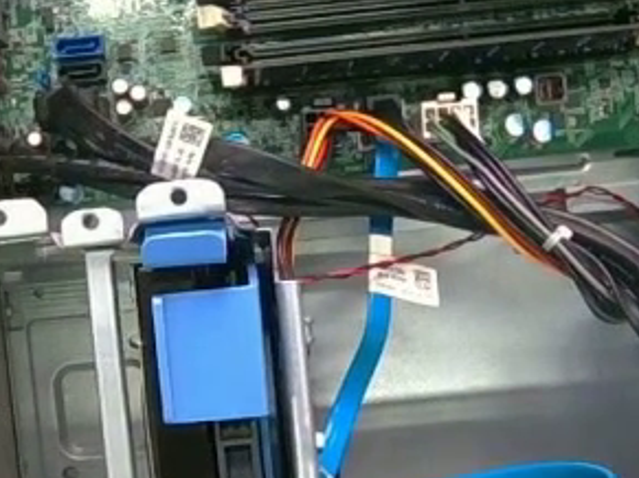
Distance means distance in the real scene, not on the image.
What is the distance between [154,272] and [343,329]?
0.168m

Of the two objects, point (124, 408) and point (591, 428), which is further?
point (591, 428)

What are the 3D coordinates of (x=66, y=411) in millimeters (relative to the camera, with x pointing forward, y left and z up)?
(317, 95, -65)

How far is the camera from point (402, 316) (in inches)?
13.22

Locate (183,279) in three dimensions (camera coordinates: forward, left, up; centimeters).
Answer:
(17.4, 2.8, -0.8)

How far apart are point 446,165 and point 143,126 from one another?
0.361ft

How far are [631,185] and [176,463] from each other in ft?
0.722

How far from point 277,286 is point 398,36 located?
15.4 centimetres

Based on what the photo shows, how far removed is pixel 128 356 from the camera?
180 mm

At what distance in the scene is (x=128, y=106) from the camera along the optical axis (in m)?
0.302

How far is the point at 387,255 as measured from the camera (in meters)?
0.273

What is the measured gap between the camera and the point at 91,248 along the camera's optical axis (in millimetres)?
172

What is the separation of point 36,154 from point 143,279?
0.115 metres

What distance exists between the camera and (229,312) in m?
0.172

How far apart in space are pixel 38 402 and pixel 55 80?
0.391ft

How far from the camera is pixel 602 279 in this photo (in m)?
0.262

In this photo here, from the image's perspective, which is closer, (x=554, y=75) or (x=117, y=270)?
(x=117, y=270)

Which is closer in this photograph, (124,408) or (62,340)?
(124,408)

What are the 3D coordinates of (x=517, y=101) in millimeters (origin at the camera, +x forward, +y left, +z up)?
(320, -68, 48)

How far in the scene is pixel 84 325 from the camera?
1.045ft

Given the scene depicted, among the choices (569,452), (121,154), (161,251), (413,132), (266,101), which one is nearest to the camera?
(161,251)

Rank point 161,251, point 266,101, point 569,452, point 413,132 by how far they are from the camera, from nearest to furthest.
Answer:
1. point 161,251
2. point 413,132
3. point 266,101
4. point 569,452

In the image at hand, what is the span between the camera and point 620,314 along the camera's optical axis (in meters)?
0.264
